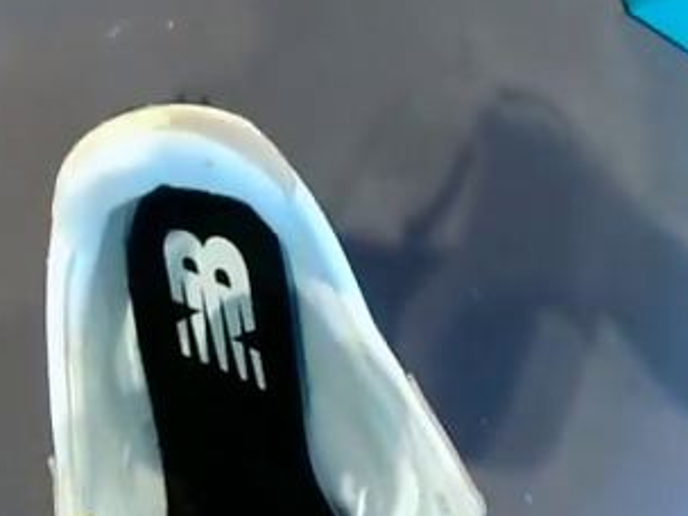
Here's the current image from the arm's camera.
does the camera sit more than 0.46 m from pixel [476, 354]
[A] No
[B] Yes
A

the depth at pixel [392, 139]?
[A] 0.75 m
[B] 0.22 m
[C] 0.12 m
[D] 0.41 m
B

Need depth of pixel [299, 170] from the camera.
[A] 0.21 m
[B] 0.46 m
A

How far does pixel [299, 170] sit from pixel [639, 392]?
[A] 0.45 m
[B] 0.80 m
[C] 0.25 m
C

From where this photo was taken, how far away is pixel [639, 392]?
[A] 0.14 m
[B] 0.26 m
B

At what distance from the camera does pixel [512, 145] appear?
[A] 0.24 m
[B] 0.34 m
A

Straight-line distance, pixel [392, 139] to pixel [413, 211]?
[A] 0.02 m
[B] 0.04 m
B

